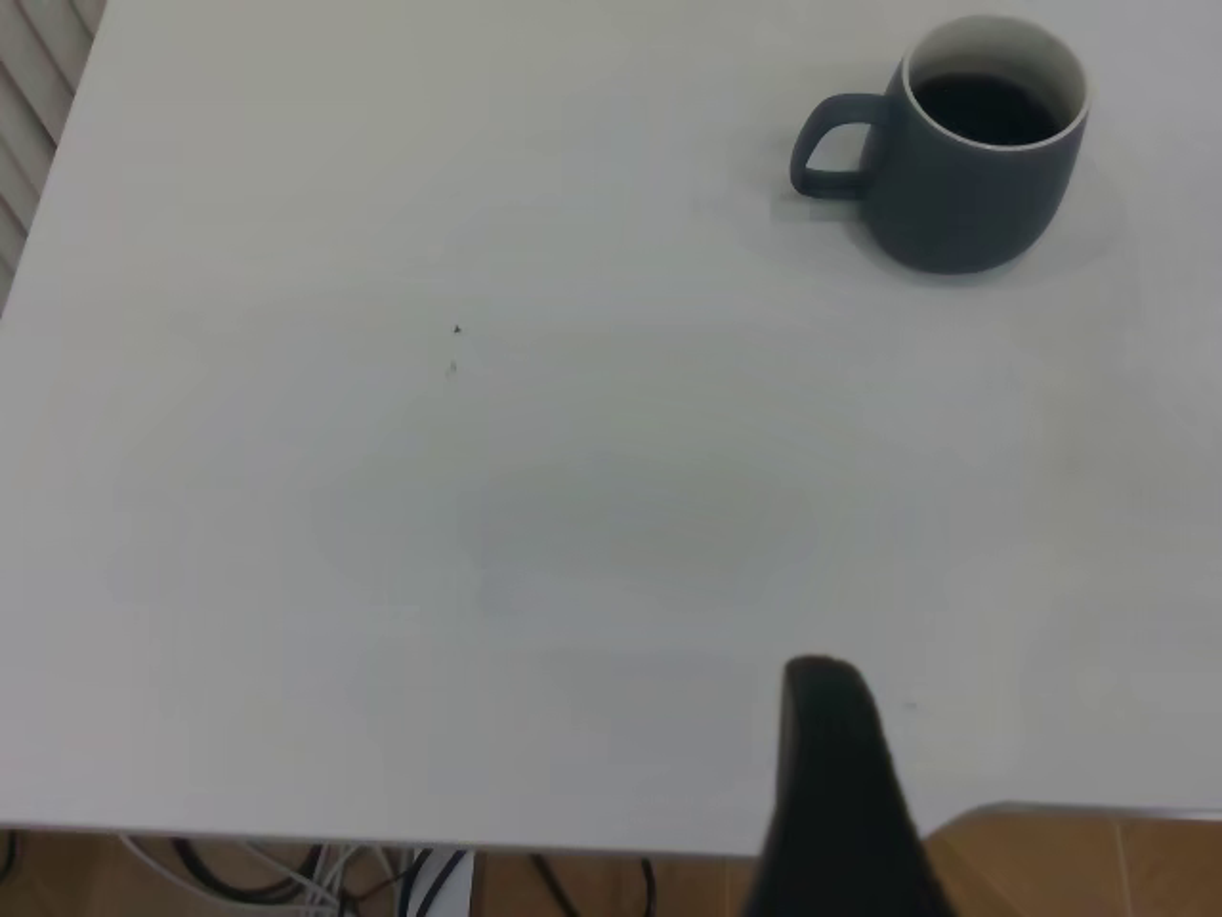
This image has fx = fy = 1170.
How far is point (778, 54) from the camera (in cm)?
63.6
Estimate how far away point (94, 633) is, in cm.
49.1
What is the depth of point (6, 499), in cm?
52.0
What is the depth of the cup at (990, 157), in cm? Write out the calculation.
Physical size ≈ 9.4 cm
Edges: (888, 87), (1058, 204)
Apparent size = √((1058 − 888)² + (204 − 87)²) = 206 px
Distance = focal length × physical size / apparent size = 1170 × 9.4 / 206 = 53.4 cm
